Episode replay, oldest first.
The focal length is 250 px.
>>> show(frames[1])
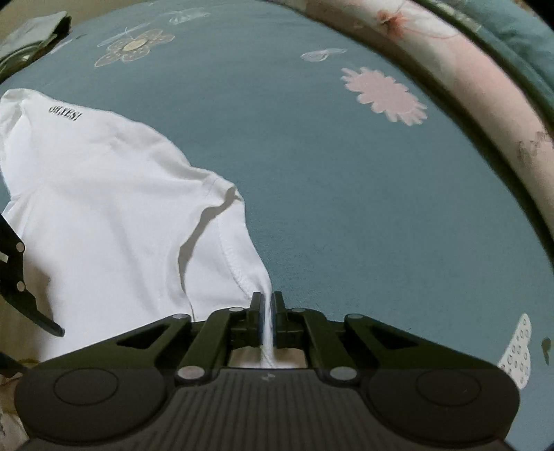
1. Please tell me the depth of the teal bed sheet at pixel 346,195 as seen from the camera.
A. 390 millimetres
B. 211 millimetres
B
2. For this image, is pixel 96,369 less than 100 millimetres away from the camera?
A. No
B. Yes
B
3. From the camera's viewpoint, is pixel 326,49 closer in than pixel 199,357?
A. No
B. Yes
A
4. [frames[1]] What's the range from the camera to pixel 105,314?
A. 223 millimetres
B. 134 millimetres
B
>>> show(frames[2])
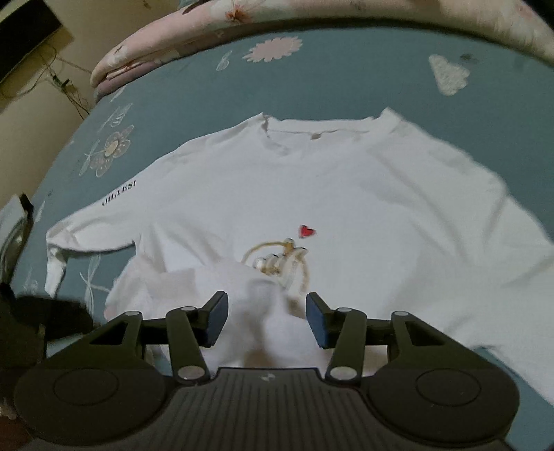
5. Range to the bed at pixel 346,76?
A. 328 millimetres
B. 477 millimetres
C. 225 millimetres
A
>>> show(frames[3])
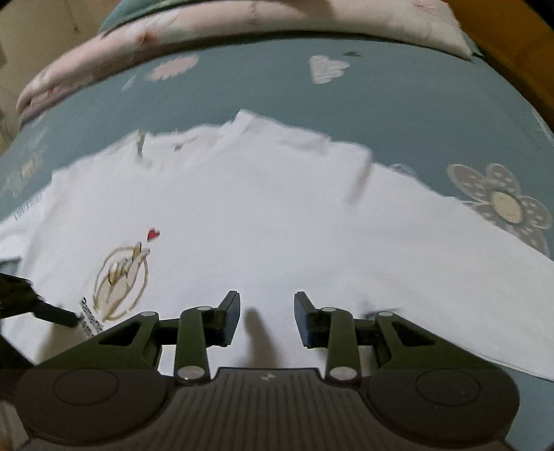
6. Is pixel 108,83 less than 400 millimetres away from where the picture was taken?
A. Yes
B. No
B
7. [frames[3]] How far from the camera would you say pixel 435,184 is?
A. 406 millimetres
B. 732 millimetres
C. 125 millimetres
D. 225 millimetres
D
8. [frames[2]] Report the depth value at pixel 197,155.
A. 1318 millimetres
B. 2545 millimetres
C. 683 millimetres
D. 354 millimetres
D
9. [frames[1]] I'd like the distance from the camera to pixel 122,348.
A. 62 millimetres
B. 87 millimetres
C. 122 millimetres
A
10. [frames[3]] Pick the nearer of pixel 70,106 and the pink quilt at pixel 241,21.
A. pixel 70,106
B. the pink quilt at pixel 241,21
B
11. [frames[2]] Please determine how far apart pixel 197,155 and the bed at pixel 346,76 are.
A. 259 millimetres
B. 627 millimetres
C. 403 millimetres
A
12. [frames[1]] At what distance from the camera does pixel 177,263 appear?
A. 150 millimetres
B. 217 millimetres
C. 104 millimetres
A
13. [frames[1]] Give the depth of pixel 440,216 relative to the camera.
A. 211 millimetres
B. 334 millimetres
A
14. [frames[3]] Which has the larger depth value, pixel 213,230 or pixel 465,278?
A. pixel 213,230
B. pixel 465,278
A
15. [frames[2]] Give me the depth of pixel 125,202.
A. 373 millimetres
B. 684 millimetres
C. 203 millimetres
A
